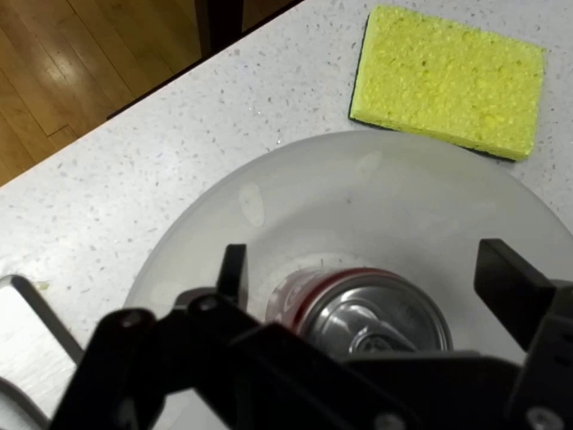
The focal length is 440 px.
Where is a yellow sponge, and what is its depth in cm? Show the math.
Pixel: (450, 84)
Opposite edges: (359, 59), (537, 104)
Size in pixels = √((537 − 359)² + (104 − 59)²) = 184 px
True size ≈ 11.3 cm
Depth = focal length × true size / size in pixels = 440 × 11.3 / 184 = 27.0 cm
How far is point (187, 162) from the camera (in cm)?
25.0
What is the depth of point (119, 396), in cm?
8.5
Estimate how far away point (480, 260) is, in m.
0.16
